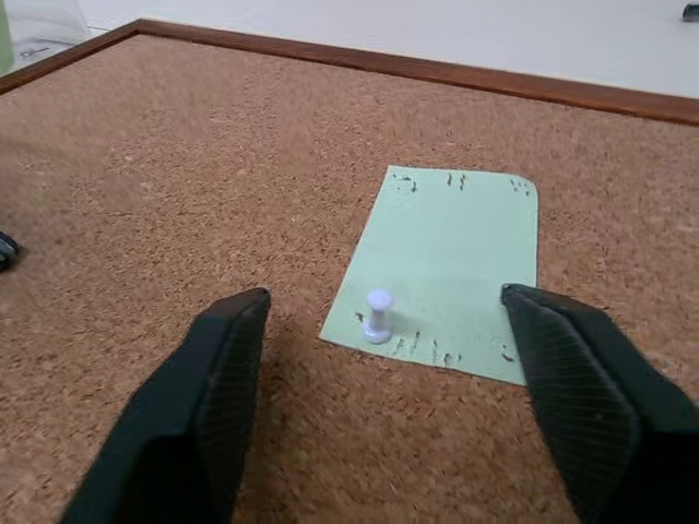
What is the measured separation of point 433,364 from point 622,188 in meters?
0.091

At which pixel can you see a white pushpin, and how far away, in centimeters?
[379,317], 10.1 centimeters

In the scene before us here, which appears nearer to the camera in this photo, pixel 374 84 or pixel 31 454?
pixel 31 454

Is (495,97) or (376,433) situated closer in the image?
(376,433)

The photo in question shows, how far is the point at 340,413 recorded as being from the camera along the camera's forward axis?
0.303 ft

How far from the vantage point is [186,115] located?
0.640 feet

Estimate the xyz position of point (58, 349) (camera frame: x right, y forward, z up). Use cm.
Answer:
(-7.4, 11.0, -2.3)

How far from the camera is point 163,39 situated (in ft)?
0.893

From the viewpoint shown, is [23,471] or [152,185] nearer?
[23,471]

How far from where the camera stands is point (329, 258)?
4.90 inches

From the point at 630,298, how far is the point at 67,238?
0.168 m

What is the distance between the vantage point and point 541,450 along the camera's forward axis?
0.084 m

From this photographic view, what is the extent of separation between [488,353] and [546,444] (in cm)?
2.2

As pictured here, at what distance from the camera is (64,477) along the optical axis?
8.7 cm

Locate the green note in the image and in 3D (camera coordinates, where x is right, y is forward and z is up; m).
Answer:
(454, 269), at (0.031, 0.118, -0.002)

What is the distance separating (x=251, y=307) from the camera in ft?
0.302

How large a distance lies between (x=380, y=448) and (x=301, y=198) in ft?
0.282

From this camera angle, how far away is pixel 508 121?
169 mm

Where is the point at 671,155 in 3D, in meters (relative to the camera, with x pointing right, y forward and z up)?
(0.113, 0.146, 0.036)
